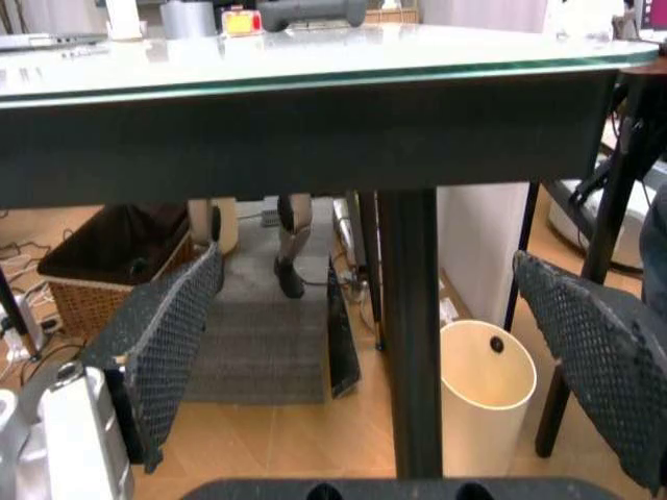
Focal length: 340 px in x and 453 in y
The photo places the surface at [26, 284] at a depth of 162.6 centimeters.
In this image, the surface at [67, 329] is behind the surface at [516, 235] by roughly 26.1 centimeters.
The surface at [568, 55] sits 15.2 centimeters from the camera.
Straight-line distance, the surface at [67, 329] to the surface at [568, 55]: 133.6 centimeters.
